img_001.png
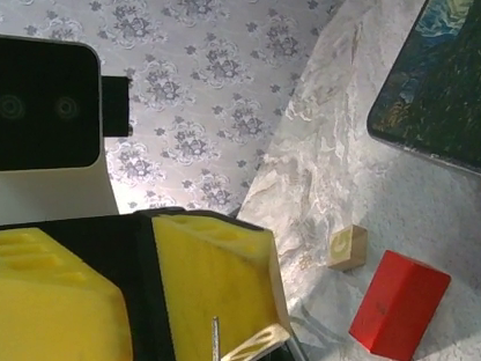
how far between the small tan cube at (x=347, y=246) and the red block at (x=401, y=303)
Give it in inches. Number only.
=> 3.7
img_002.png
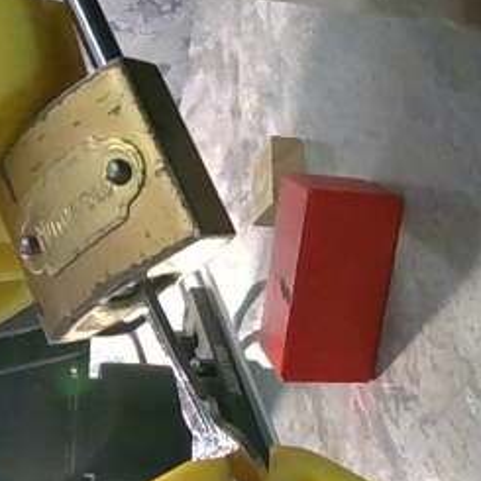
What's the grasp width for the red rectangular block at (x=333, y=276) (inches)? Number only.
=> 1.4
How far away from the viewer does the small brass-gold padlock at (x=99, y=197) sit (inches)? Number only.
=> 3.6
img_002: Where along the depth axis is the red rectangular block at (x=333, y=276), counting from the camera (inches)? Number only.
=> 8.8
